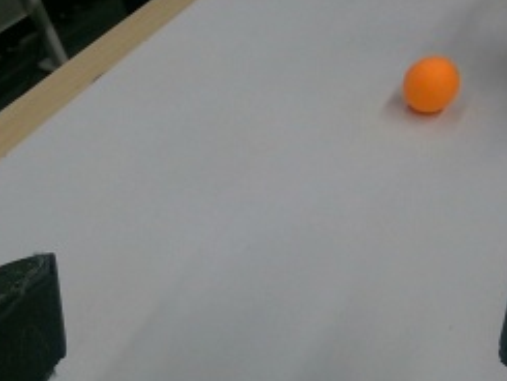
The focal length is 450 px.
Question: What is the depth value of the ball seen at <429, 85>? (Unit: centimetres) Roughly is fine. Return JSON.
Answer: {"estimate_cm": 33}

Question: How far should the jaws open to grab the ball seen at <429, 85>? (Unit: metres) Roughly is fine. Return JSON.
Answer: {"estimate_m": 0.04}

